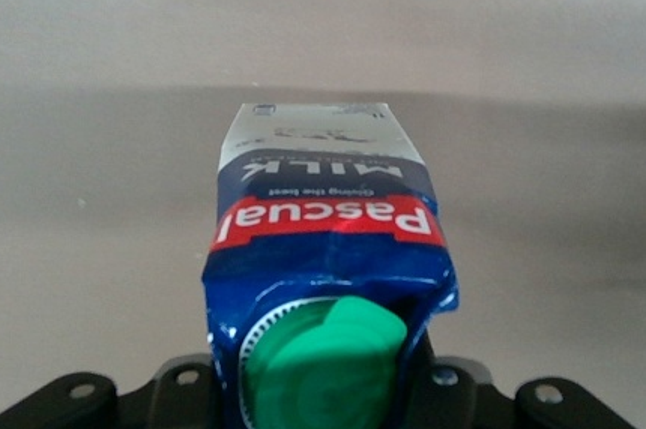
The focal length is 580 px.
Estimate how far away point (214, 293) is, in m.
0.114
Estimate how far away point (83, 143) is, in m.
0.380
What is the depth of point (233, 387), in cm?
11.9
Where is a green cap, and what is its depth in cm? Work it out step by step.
Location: (320, 371)
Edges: (254, 347), (384, 412)
Size in the image = √((384 - 254)² + (412 - 347)²) = 145 px
True size ≈ 3.0 cm
Depth = focal length · true size / size in the image = 580 · 3.0 / 145 = 12.0 cm
